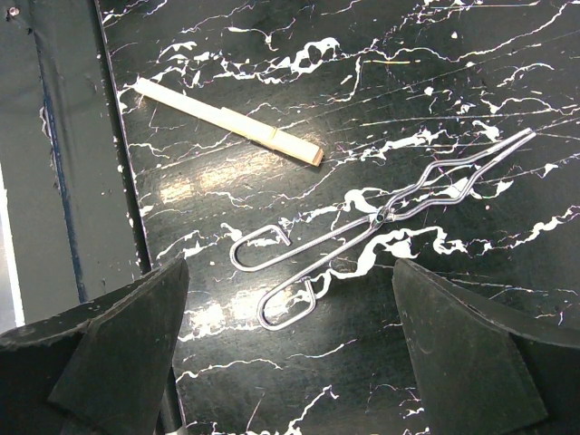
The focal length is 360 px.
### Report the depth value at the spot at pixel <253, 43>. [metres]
The camera is 0.304 metres from the spot at pixel <253, 43>.

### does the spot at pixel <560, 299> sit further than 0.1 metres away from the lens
yes

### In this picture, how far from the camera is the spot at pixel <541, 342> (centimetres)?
The spot at pixel <541, 342> sits about 6.3 centimetres away.

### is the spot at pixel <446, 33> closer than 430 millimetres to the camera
yes

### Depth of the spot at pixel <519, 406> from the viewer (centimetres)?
Estimated at 6.6 centimetres.

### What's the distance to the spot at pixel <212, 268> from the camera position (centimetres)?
28.9 centimetres, roughly.

